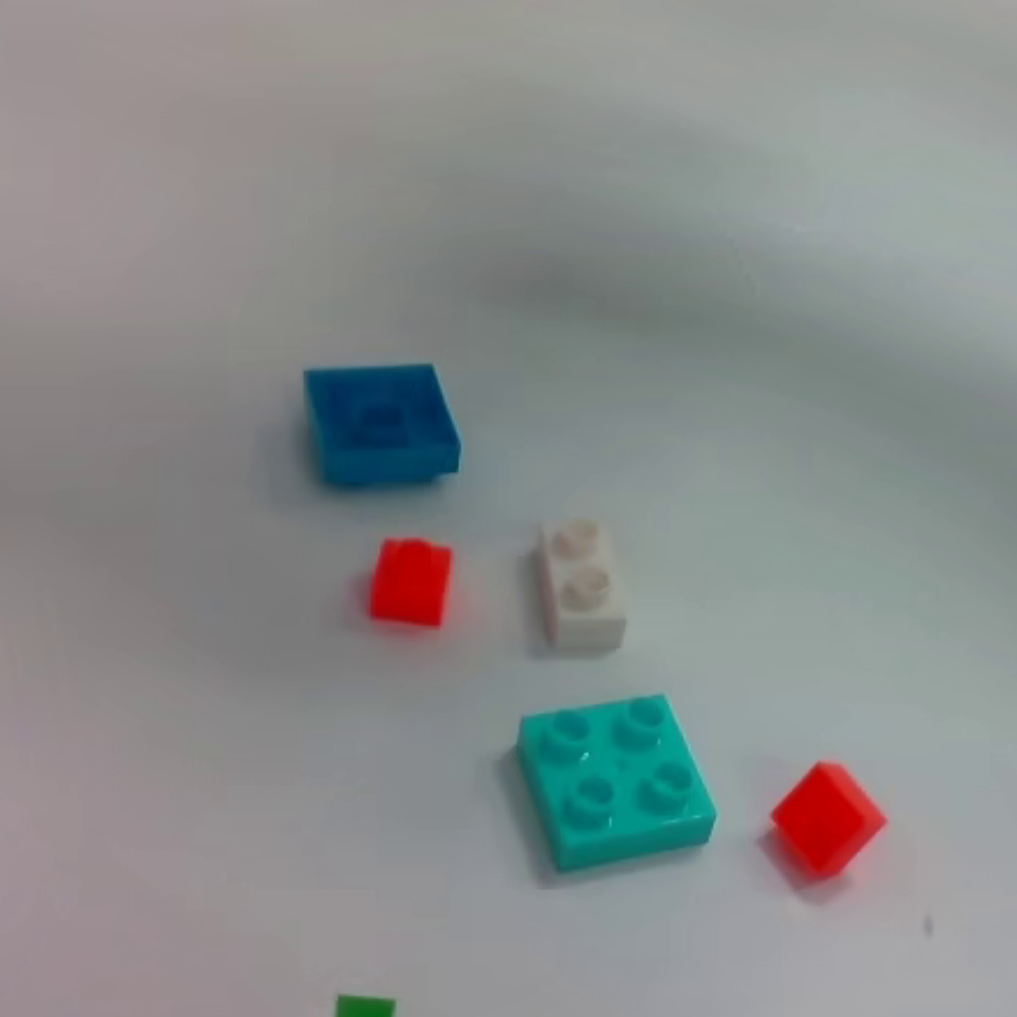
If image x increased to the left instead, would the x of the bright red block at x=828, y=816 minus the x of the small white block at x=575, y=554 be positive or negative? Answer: negative
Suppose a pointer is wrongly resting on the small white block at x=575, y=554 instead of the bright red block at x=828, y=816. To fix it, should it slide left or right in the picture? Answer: right
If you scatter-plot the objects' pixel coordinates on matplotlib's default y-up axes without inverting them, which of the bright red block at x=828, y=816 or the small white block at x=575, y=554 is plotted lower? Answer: the small white block
